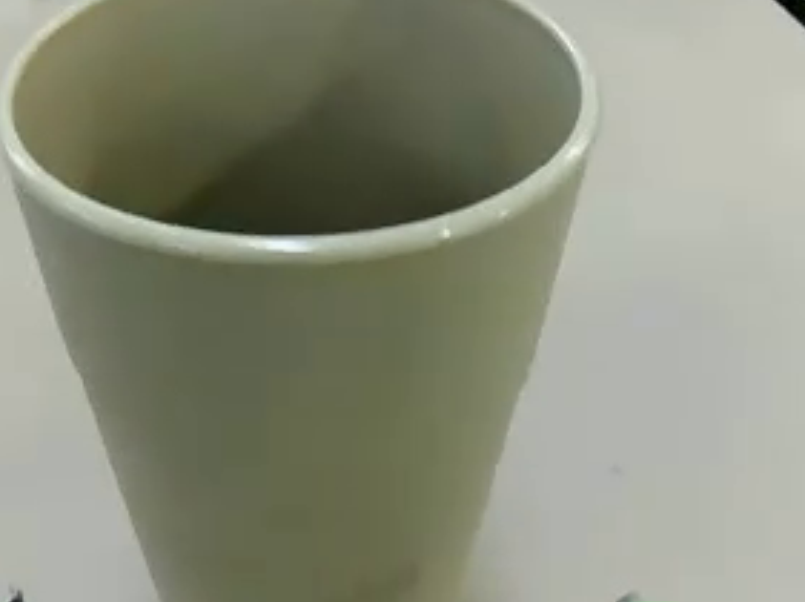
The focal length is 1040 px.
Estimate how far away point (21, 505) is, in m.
0.286
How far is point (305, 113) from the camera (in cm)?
19.8
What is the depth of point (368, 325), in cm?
12.9
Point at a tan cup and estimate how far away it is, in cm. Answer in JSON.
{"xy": [296, 167], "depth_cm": 20.6}
